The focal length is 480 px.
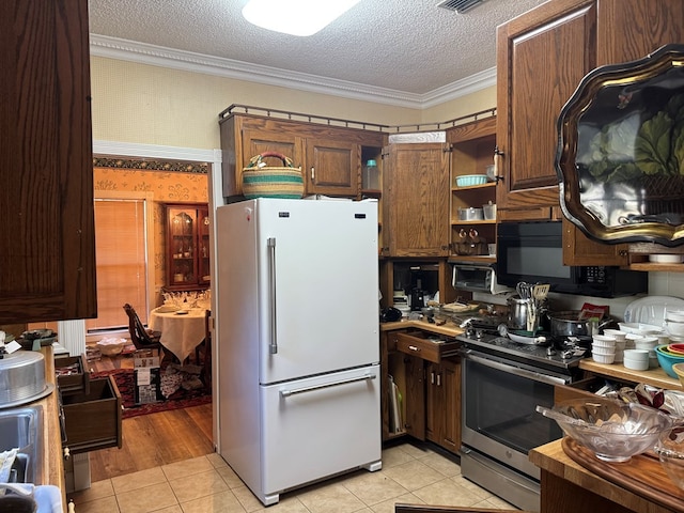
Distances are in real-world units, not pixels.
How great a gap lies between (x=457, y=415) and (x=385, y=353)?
2.00 ft

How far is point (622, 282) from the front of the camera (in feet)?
7.91

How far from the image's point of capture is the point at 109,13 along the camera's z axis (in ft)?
8.21

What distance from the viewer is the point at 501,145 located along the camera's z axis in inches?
88.0

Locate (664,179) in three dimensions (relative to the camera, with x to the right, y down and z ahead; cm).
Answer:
(91, -22, 136)

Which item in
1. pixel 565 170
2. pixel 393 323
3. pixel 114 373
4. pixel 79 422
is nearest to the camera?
pixel 565 170

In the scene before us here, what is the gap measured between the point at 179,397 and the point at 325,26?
3.62 meters

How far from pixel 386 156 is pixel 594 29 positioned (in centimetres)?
184

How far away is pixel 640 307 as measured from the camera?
2488 millimetres

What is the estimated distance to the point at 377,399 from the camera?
3.09m

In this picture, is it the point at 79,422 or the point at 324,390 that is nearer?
the point at 79,422

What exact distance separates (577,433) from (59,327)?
2936 millimetres

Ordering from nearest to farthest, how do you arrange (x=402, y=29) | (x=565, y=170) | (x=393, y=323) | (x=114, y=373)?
(x=565, y=170), (x=402, y=29), (x=393, y=323), (x=114, y=373)

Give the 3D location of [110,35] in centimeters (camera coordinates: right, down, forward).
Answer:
(-134, -128, 280)

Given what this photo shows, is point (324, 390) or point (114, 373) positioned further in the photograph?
point (114, 373)

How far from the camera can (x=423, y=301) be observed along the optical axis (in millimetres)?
3730

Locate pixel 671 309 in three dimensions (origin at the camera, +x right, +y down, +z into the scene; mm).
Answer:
(1598, 256, 2342)

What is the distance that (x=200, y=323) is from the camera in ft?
15.6

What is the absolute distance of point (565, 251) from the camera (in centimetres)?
202

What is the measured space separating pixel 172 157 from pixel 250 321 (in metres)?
1.21

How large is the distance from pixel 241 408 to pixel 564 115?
2.38 m

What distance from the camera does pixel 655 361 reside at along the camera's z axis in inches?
83.2
